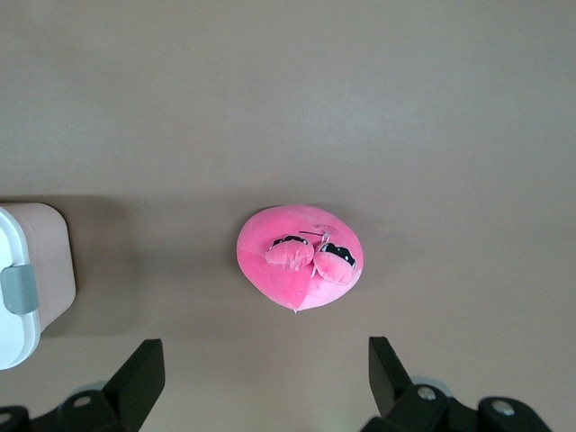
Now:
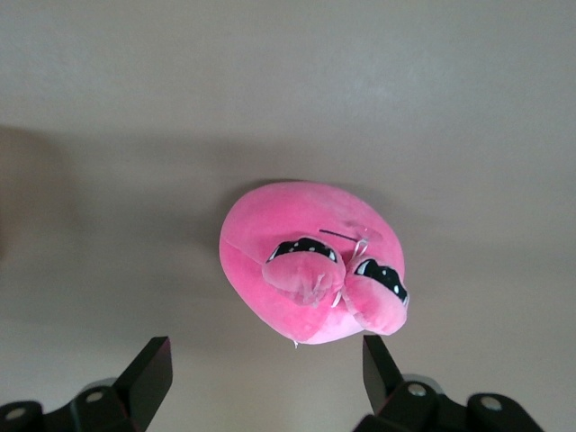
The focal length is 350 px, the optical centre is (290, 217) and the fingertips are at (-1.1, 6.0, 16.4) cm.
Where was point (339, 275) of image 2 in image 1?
[309, 251]
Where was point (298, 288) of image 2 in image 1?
[286, 261]
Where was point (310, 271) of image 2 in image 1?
[291, 250]
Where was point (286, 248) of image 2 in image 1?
[278, 241]
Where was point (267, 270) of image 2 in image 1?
[268, 254]
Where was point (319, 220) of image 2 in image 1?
[298, 226]
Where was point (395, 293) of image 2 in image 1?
[345, 260]
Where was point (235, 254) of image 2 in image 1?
[248, 255]
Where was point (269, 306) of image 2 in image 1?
[273, 284]
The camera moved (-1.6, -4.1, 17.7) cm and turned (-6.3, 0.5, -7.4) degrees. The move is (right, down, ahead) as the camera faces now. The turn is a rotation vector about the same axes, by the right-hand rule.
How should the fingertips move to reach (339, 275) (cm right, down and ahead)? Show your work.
In image 1: (309, 251)
Lens distortion: small
With the camera's turn undone = (309, 251) rotated by (6.3, -0.5, 7.4) degrees = (304, 214)
Shift in y = 214 - 275 = -61 px
Pixels from centre = 214 - 217 = -3 px
Depth = (focal length * move down - pixels from centre * move ahead) / shift = (350 * (-4.1) - (-3) * 17.7) / (-61) = (-1435 - (-53.1)) / (-61) = -1381.9 / (-61) = 22.7 cm
Right of the camera = (x - centre x) * depth / focal length = (339 - 290) * 22.7 / 350 = 3.2 cm
Down from the camera = (y - centre y) * depth / focal length = (275 - 217) * 22.7 / 350 = 3.8 cm
From the fingertips = (right, down, depth) - fingertips = (3.2, 3.8, 22.7) - (-1.1, 6.0, 16.4) = (4.3, -2.2, 6.3) cm
Between the fingers? no
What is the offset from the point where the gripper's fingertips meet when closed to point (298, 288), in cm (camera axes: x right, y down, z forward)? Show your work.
In image 1: (286, 261)
Lens distortion: small
With the camera's turn undone = (286, 261) rotated by (6.3, -0.5, 7.4) degrees = (280, 221)
Shift in y = 221 - 288 = -67 px
Pixels from centre = 221 - 217 = 4 px
Depth = (focal length * move down - pixels from centre * move ahead) / shift = (350 * (-4.1) - 4 * 17.7) / (-67) = (-1435 - 70.8) / (-67) = -1505.8 / (-67) = 22.5 cm
Right of the camera = (x - centre x) * depth / focal length = (298 - 290) * 22.5 / 350 = 0.5 cm
Down from the camera = (y - centre y) * depth / focal length = (288 - 217) * 22.5 / 350 = 4.6 cm
From the fingertips = (right, down, depth) - fingertips = (0.5, 4.6, 22.5) - (-1.1, 6.0, 16.4) = (1.6, -1.4, 6.1) cm
Between the fingers? no
